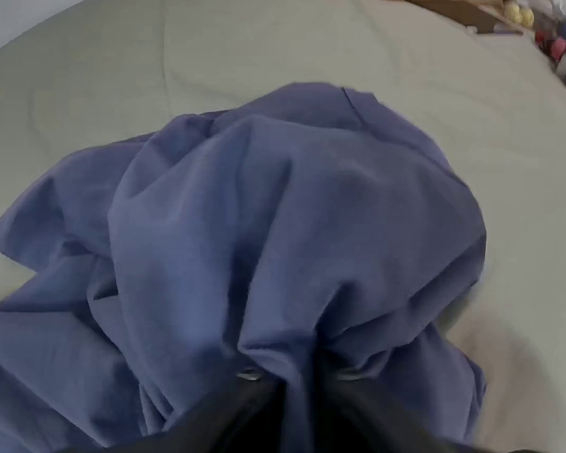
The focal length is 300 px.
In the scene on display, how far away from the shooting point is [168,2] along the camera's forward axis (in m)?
0.39

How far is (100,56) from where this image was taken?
298 mm

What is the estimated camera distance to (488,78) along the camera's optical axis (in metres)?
0.28

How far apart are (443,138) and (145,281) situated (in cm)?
23.8

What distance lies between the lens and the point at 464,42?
33.3 centimetres

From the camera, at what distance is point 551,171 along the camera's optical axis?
0.684 ft

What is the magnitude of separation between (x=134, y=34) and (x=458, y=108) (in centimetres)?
41.7

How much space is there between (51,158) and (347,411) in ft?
0.94

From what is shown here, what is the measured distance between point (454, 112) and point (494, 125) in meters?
0.05

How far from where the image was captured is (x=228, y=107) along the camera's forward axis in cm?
23.1

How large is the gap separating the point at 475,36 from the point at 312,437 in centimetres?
56.3

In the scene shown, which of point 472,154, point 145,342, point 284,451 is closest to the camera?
point 284,451

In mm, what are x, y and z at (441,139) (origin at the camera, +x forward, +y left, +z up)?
(218, -131, 73)

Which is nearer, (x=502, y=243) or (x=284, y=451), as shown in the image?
(x=284, y=451)

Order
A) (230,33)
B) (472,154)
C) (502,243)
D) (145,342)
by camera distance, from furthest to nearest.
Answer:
(230,33) → (472,154) → (502,243) → (145,342)

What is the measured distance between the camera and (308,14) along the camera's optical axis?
1.124 ft

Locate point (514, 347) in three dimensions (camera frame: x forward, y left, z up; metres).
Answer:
(0.136, -0.142, -0.076)

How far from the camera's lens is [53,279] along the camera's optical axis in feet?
0.45

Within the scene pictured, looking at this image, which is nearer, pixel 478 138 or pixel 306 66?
pixel 478 138

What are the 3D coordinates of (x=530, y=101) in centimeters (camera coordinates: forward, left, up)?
(26.9, -31.4, 16.2)

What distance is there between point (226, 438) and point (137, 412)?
0.291 feet

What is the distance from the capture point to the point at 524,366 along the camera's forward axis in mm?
129

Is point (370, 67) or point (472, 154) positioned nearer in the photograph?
point (472, 154)
